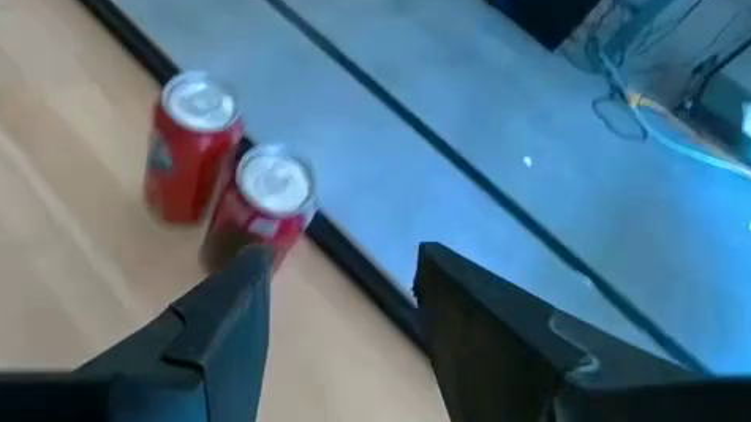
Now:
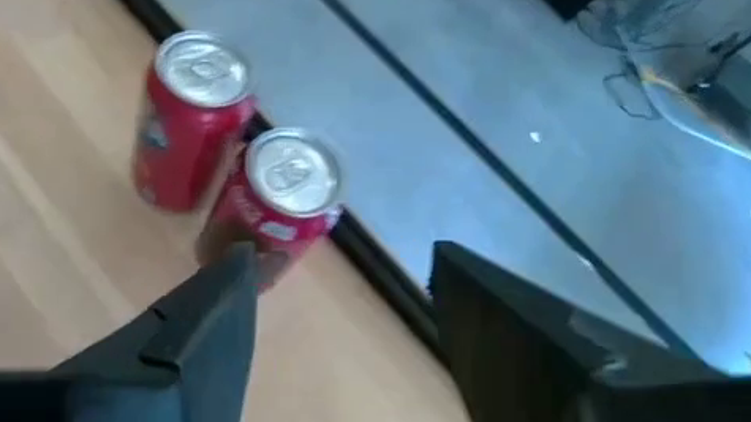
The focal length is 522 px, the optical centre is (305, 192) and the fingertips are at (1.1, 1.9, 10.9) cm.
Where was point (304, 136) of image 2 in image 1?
[284, 151]
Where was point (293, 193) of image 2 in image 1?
[275, 197]
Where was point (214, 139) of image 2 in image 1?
[211, 159]
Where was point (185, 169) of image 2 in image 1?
[188, 185]
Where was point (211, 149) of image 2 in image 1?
[209, 167]
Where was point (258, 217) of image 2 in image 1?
[247, 217]
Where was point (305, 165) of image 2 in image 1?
[285, 173]
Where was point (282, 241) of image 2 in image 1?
[268, 237]
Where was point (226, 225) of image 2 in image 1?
[224, 229]
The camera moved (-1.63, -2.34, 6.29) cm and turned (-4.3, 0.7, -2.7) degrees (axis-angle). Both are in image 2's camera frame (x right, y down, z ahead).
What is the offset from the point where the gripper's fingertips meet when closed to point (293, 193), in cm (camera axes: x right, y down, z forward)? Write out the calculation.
Same point in image 1: (275, 197)
Lens distortion: small
With the camera's turn undone = (275, 197) rotated by (4.3, -0.7, 2.7) degrees = (269, 156)
Disparity in y = 156 − 193 = -37 px
Pixels from centre = 156 − 192 = -36 px
Depth = (focal length × move down − pixels from centre × move ahead) ÷ disparity = (522 × (-2.34) − (-36) × 6.29) ÷ (-37) = (-1221.48 − (-226.44)) ÷ (-37) = -995.04 ÷ (-37) = 26.9 cm
Right of the camera = (x − centre x) × depth ÷ focal length = (293 − 305) × 26.9 ÷ 522 = -0.6 cm
Down from the camera = (y − centre y) × depth ÷ focal length = (193 − 192) × 26.9 ÷ 522 = 0.1 cm
Offset = (right, down, depth) − fingertips = (-0.6, 0.1, 26.9) − (1.1, 1.9, 10.9) = (-1.7, -1.8, 16.0) cm
Between the fingers? no
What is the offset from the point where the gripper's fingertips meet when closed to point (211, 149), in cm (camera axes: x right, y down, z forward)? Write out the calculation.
Same point in image 1: (209, 167)
Lens distortion: small
With the camera's turn undone = (209, 167) rotated by (4.3, -0.7, 2.7) degrees = (204, 123)
Disparity in y = 123 − 149 = -26 px
Pixels from centre = 123 − 192 = -69 px
Depth = (focal length × move down − pixels from centre × move ahead) ÷ disparity = (522 × (-2.34) − (-69) × 6.29) ÷ (-26) = (-1221.48 − (-434.01)) ÷ (-26) = -787.47 ÷ (-26) = 30.3 cm
Right of the camera = (x − centre x) × depth ÷ focal length = (211 − 305) × 30.3 ÷ 522 = -5.5 cm
Down from the camera = (y − centre y) × depth ÷ focal length = (149 − 192) × 30.3 ÷ 522 = -2.5 cm
Offset = (right, down, depth) − fingertips = (-5.5, -2.5, 30.3) − (1.1, 1.9, 10.9) = (-6.6, -4.4, 19.4) cm
Between the fingers? no
